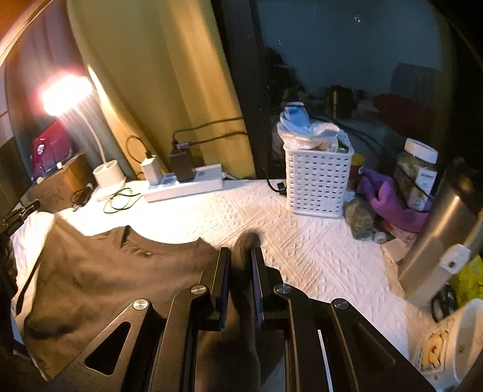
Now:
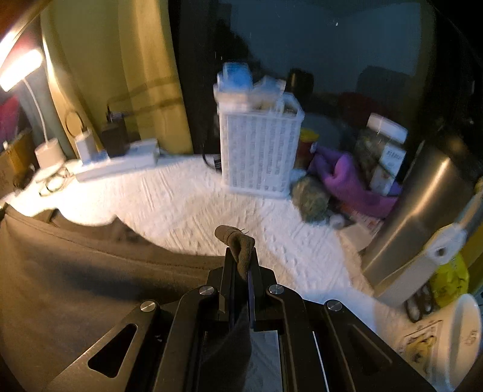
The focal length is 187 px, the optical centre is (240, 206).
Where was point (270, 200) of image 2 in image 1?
[327, 220]
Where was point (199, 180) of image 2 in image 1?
[266, 203]
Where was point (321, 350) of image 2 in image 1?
on the gripper
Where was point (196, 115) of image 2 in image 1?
[258, 144]
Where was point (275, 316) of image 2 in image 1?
on the gripper
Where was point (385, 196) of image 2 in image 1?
[420, 211]
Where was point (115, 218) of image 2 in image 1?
[198, 237]
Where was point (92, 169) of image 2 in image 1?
[160, 191]
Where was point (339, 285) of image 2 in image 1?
[380, 289]
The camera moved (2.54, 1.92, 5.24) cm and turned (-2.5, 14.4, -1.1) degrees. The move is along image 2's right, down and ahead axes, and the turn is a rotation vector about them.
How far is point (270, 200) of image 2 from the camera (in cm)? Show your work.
In image 1: (327, 220)
Lens distortion: too large to triangulate
Depth by eye ≈ 24.6 cm
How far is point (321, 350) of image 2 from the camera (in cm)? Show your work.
In image 1: it moves with the camera, so can't triangulate
Depth by eye ≈ 5.2 cm
